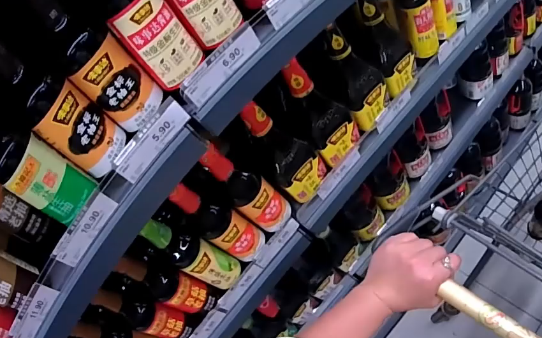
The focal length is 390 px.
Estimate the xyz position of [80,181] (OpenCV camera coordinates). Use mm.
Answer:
(-220, 12, 405)

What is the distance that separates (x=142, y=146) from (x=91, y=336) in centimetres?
34.7

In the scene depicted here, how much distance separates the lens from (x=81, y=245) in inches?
16.41

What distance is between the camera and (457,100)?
40.41 inches

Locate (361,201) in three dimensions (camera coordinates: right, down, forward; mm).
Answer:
(204, 74, 868)

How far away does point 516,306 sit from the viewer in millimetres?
1073

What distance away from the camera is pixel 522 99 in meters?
1.173

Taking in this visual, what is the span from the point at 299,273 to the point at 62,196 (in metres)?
0.568

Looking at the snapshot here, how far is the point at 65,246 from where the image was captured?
403 millimetres

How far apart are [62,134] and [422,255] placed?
16.53 inches

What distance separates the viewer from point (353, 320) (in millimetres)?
420

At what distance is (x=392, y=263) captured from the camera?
426 mm

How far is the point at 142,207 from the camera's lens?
17.34 inches

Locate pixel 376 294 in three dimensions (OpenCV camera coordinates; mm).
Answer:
(121, 149, 434)

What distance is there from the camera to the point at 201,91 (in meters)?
0.434
